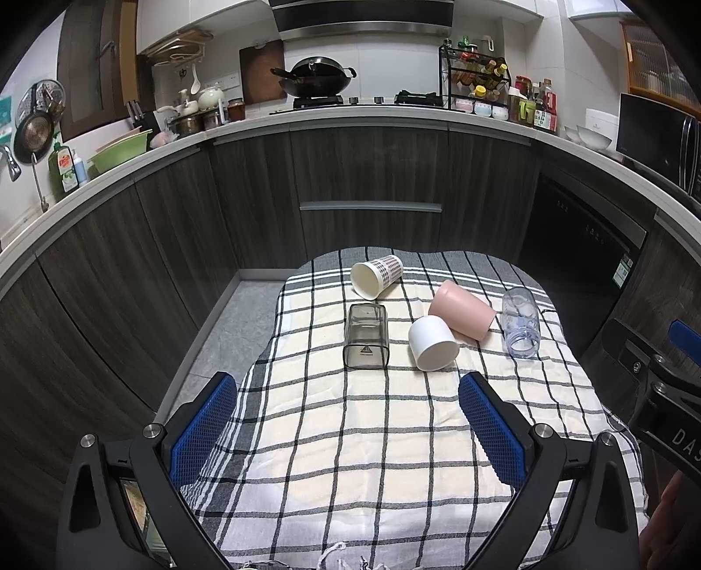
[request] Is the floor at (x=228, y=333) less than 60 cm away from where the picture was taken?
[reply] no
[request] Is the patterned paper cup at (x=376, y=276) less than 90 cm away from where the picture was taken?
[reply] yes
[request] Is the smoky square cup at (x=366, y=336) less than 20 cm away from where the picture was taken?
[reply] no
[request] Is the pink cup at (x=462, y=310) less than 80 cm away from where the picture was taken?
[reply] yes
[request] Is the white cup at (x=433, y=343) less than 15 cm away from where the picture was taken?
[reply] no
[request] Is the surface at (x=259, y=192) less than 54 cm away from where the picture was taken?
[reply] no
